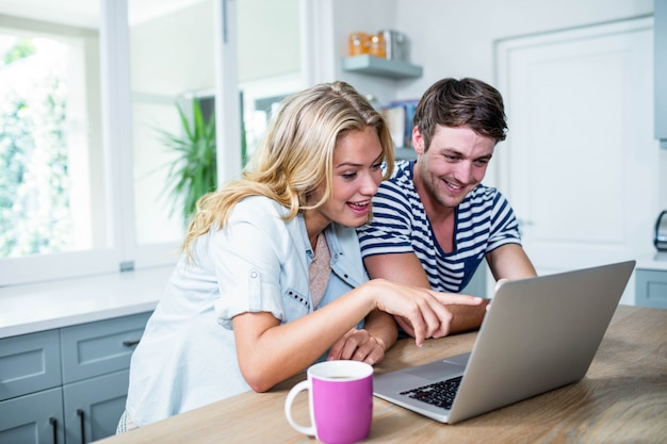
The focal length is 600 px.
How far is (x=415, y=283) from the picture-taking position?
1323 millimetres

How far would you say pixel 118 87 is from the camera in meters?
2.65

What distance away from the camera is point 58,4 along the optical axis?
2.54 m

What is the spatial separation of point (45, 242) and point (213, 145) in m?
1.02

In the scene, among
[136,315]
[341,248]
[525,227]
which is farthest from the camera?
[525,227]

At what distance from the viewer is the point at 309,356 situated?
98 centimetres

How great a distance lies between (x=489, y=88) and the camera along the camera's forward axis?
1.46 m

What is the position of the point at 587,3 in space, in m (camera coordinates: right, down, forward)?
(1.42, -1.22, 3.36)

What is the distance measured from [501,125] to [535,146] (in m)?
2.36

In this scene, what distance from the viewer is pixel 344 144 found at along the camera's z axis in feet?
3.89

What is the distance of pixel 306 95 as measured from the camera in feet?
4.08

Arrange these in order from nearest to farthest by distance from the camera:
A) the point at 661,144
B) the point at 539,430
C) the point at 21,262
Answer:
1. the point at 539,430
2. the point at 21,262
3. the point at 661,144

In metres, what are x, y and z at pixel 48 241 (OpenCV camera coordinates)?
(-1.19, 0.08, 2.51)

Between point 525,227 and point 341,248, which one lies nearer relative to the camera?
point 341,248

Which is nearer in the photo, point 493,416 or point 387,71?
point 493,416

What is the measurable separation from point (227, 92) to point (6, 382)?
1845mm

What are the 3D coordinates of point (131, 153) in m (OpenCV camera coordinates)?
(-0.91, -0.31, 2.70)

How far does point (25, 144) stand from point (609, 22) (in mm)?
3050

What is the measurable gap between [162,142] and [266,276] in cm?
216

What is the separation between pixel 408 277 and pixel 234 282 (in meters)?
0.44

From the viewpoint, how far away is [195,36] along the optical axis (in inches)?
124

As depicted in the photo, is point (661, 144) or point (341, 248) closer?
point (341, 248)

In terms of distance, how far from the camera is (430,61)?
3945 millimetres
